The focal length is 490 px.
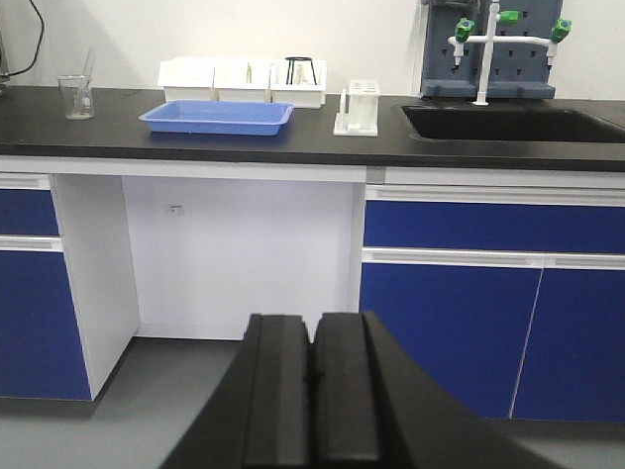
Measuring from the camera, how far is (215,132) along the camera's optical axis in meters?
1.077

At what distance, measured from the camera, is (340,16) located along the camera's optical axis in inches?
60.59

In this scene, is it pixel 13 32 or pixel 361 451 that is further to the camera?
pixel 13 32

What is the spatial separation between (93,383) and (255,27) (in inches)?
45.19

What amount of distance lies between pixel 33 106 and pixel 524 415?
1.499 metres

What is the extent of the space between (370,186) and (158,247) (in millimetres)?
768

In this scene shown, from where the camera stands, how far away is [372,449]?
75mm

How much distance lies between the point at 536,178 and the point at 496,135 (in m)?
0.515

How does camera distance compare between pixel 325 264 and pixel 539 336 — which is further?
pixel 325 264

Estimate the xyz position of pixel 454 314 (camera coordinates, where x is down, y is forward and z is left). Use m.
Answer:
(0.180, 1.121, -0.318)

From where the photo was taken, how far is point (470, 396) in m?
1.212

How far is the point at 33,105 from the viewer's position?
134.9 centimetres

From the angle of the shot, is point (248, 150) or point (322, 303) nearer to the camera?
point (248, 150)

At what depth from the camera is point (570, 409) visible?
121.9cm

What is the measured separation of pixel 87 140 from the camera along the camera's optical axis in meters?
1.016

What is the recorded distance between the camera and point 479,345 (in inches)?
45.40

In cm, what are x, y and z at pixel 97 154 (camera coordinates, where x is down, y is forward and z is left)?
(-16.0, 98.5, 42.9)

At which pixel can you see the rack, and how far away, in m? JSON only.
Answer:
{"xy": [358, 107], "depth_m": 1.092}
